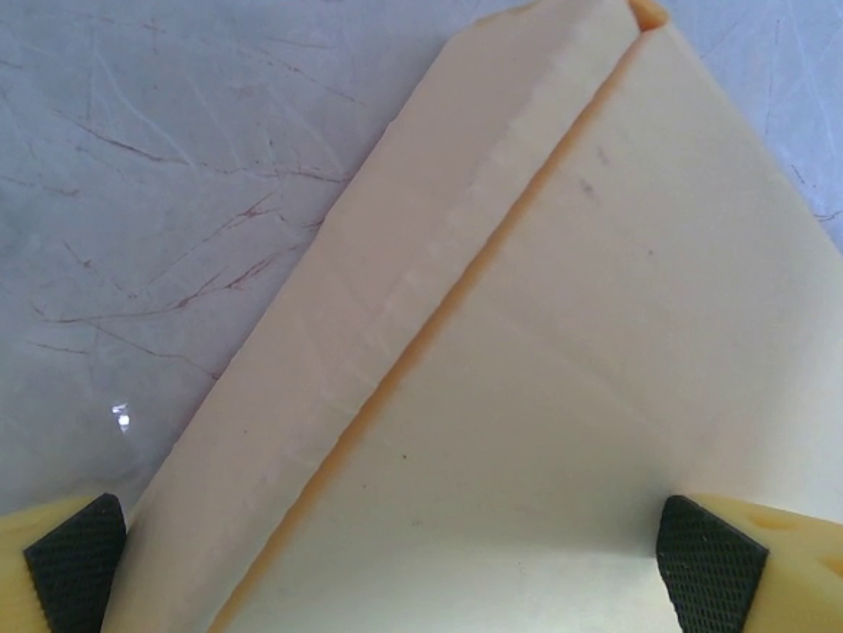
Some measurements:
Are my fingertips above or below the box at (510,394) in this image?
below
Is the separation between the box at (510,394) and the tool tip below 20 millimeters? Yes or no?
no
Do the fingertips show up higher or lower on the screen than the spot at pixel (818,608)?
higher
